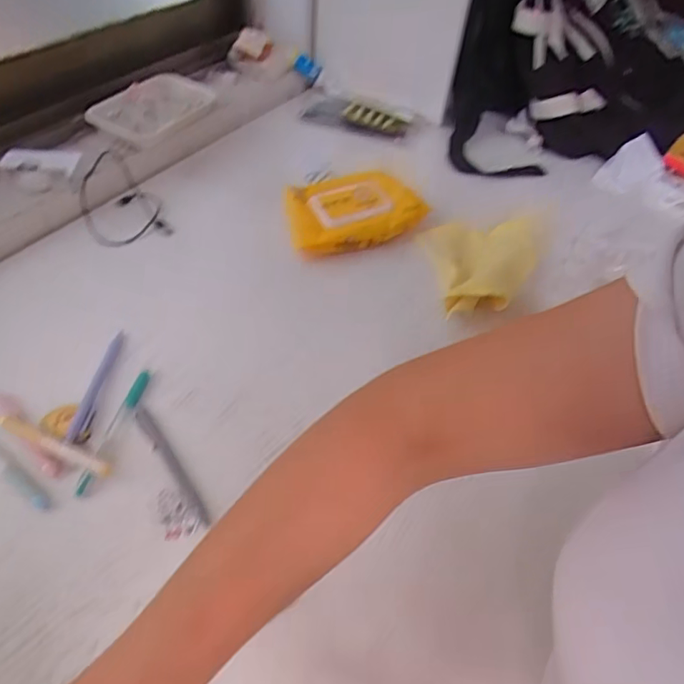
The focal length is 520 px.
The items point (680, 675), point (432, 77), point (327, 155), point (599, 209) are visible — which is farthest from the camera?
point (432, 77)

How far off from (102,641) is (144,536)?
0.075 m

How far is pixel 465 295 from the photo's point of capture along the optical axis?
54.7 centimetres

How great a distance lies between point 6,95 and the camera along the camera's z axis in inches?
26.32

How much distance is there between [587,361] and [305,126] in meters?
0.734

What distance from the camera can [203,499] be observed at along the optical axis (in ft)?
1.398

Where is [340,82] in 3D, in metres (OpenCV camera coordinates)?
(-0.003, -0.426, 0.880)

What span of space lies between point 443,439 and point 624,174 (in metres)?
0.721

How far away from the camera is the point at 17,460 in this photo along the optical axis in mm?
427

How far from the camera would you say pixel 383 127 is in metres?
0.844

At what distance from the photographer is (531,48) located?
818 millimetres

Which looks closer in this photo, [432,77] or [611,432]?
[611,432]

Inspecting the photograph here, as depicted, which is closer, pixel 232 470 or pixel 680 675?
pixel 680 675

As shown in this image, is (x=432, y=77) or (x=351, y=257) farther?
(x=432, y=77)

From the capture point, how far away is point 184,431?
0.463 metres

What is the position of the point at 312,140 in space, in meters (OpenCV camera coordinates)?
(-0.048, -0.322, 0.853)

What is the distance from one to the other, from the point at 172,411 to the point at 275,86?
0.671 metres

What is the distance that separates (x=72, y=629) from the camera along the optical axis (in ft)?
1.160

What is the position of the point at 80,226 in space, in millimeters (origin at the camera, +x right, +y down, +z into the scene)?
(-320, -141, 636)

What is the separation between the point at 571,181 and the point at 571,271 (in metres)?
0.205

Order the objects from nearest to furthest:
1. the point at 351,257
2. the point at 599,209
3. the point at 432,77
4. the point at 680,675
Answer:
the point at 680,675
the point at 351,257
the point at 599,209
the point at 432,77

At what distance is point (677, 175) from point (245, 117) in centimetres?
67.7

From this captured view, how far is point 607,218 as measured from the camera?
2.384 feet
